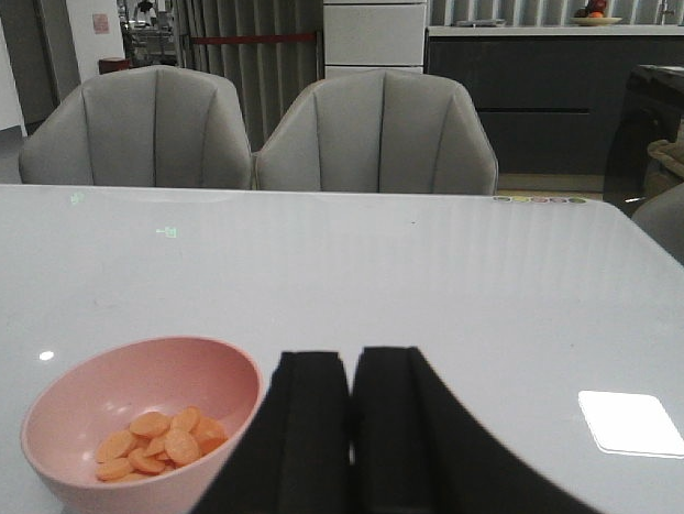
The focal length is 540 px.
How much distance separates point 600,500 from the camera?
32.2 cm

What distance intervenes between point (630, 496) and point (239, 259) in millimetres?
454

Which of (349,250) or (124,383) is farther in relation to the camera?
(349,250)

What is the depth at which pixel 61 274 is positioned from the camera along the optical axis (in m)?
0.611

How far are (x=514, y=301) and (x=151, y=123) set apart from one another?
93.7cm

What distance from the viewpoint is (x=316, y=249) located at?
0.665m

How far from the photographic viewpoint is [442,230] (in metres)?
0.715

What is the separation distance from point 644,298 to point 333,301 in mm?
310

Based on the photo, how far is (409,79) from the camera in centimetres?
110.8

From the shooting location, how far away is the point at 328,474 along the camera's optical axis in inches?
2.99

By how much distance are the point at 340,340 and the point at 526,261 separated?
10.58 inches

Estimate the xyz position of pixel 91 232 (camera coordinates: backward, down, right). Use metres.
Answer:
(-0.727, -0.033, -0.334)

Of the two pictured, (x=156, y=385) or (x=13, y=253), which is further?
(x=13, y=253)

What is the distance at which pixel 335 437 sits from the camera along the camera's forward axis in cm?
8.4

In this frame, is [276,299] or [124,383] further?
[276,299]

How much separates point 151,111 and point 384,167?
52.6 cm

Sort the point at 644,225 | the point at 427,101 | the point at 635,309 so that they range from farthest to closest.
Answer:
the point at 427,101
the point at 644,225
the point at 635,309

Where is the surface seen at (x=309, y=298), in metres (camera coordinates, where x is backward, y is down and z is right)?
(-0.551, 0.043, -0.033)

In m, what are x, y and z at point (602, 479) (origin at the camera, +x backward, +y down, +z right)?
(-0.337, 0.136, 0.160)

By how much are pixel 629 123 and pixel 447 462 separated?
2156mm

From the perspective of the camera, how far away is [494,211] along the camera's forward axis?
0.777 meters

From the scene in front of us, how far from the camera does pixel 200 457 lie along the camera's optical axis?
0.333 m

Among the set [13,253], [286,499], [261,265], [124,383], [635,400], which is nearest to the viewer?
[286,499]
